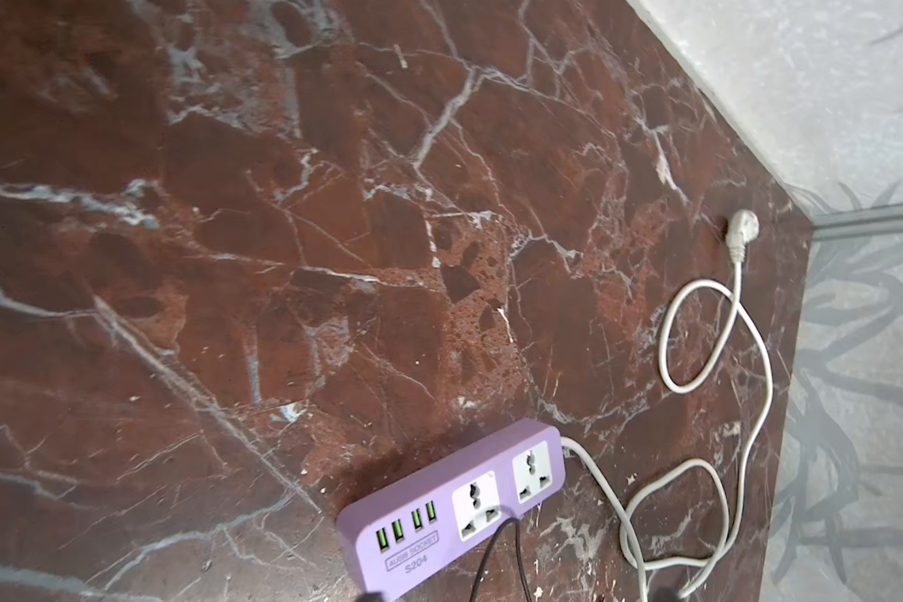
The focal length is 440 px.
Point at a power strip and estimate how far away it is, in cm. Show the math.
Pixel: (432, 516)
Edges: (347, 568), (557, 430)
Apparent span = √((557 − 347)² + (568 − 430)²) = 251 px
Actual span ≈ 16.0 cm
Distance = focal length × actual span ÷ apparent span = 440 × 16.0 ÷ 251 = 28.0 cm
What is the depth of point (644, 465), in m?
0.460
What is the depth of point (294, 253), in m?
0.232
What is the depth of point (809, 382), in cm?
76.3
